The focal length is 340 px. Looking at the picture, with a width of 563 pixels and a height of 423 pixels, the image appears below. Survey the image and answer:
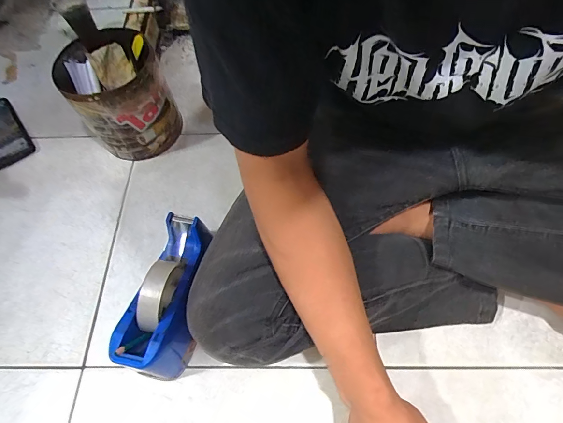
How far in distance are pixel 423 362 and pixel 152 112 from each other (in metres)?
0.530

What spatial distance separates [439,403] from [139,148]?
0.585 meters

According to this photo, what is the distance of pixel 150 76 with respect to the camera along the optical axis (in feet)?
1.662

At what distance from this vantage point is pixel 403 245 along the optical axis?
422 mm

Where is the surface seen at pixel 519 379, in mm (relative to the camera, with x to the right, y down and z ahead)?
(304, 214, 435)

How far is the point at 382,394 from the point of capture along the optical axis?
328mm

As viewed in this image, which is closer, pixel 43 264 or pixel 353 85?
pixel 353 85

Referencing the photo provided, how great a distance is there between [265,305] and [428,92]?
0.260m

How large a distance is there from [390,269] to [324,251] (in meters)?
0.116

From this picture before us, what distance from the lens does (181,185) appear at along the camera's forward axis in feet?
1.930

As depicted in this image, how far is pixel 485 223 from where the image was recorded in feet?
1.356

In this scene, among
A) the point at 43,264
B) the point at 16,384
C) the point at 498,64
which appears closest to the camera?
the point at 498,64

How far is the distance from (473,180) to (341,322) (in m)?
0.227

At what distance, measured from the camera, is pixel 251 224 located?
39.4 centimetres

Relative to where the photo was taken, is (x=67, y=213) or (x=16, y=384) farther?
(x=67, y=213)

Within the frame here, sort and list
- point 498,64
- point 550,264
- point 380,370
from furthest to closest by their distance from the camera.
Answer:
point 550,264 → point 380,370 → point 498,64

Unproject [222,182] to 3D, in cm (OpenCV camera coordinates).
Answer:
(-10.4, -5.1, 59.9)

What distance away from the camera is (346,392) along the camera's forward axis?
329 mm

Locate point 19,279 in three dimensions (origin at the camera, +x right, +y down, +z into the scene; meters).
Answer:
(-0.400, 0.104, 0.518)

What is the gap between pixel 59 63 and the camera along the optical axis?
0.487 meters

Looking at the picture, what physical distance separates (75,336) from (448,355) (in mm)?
509

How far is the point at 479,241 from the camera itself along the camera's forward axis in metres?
0.412

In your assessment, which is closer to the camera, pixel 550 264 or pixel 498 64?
pixel 498 64
